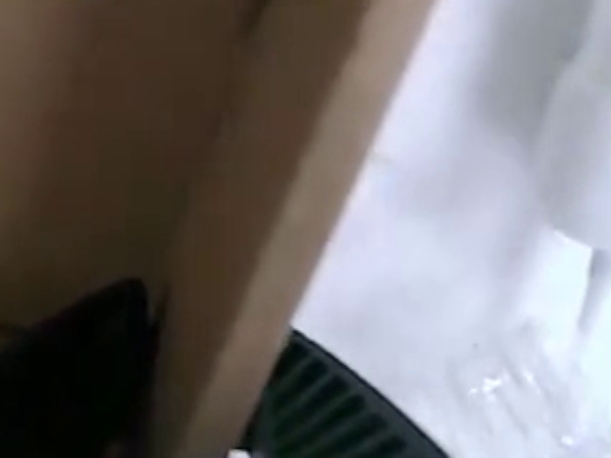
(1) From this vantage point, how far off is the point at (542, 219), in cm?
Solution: Roughly 14.5cm.
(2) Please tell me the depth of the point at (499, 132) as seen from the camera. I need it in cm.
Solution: Roughly 13.7cm.
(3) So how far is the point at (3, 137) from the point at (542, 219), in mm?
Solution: Roughly 78mm.
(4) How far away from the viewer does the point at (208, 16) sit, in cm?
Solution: Roughly 12.8cm.
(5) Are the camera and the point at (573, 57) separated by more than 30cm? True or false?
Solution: False.
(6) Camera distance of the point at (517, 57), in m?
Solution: Roughly 0.131m.
